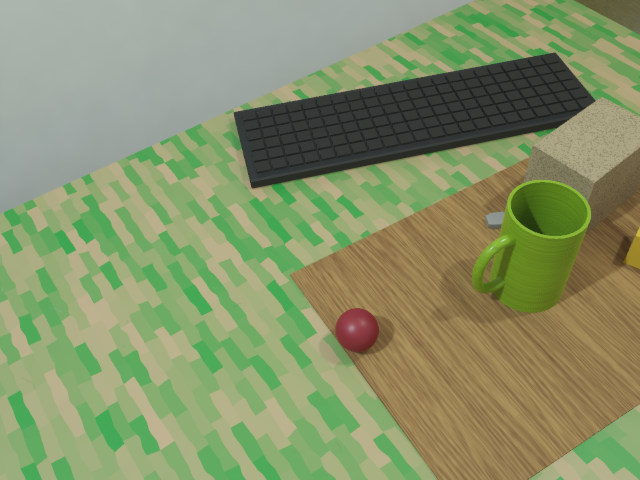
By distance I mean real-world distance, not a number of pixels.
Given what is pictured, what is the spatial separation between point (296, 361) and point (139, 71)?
1.532ft

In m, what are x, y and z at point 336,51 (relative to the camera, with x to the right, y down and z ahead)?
(0.026, -0.295, 1.054)

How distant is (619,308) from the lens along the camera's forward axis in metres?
0.638

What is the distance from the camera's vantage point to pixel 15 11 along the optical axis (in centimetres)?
73.6

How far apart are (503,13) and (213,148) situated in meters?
0.483

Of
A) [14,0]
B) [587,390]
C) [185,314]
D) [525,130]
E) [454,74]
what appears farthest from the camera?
[454,74]

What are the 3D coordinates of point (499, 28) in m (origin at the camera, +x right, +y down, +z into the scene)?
(0.256, -0.301, 0.959)

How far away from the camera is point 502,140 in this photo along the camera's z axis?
0.804 metres

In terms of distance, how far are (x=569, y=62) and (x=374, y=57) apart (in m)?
0.260

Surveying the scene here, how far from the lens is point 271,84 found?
1.018 m

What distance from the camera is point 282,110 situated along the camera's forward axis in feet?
2.734

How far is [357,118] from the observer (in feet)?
2.679

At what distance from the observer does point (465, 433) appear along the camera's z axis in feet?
1.851

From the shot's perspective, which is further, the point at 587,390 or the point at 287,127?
the point at 287,127

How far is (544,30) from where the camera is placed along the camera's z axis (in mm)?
950

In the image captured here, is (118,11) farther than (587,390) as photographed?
Yes

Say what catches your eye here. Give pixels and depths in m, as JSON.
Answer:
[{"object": "box", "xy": [592, 157], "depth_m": 0.642}, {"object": "ball", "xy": [357, 330], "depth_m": 0.593}]

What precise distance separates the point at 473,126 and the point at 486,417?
1.198 feet
